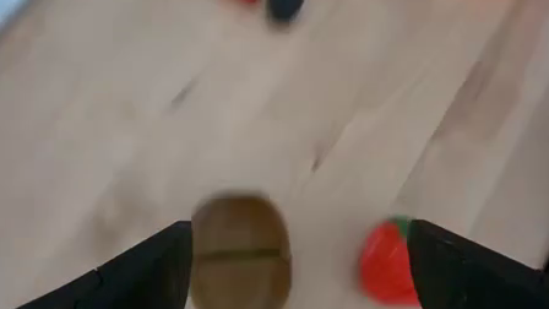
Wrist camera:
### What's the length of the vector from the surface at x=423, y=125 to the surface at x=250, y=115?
about 4.2in

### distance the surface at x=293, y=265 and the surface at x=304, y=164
about 2.3in

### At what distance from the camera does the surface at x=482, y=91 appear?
about 10.2in

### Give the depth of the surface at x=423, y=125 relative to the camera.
about 9.8in

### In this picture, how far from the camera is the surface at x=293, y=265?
about 8.7in

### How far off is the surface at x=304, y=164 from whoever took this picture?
about 9.2in

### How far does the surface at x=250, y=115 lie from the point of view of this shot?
about 9.3in

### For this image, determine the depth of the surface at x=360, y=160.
about 9.4in

